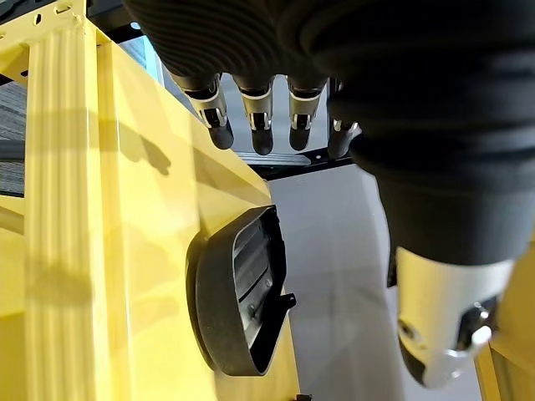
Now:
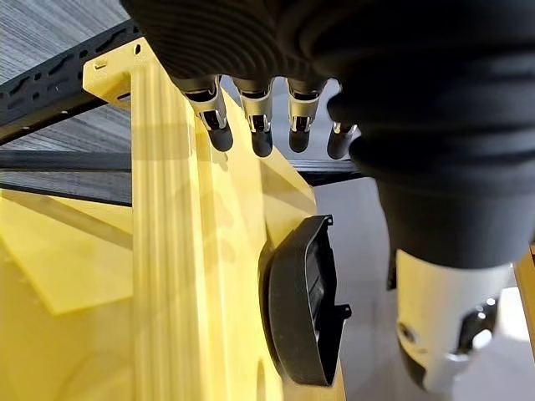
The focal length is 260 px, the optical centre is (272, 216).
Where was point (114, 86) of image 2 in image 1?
[12, 61]
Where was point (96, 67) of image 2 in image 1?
out of view
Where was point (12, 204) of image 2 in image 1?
out of view
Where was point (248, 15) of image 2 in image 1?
on the gripper
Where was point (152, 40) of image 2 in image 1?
on the gripper
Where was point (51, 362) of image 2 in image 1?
out of view
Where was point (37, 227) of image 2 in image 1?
out of view
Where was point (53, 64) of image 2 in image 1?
out of view
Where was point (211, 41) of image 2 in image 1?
on the gripper
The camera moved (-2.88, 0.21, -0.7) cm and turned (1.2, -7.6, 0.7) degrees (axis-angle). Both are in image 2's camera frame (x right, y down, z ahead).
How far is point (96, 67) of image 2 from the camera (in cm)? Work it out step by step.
Match in image 1: out of view, so can't triangulate
Depth ≈ 20.4 cm
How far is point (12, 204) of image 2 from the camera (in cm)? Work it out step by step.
Match in image 1: out of view, so can't triangulate
Depth ≈ 37.8 cm
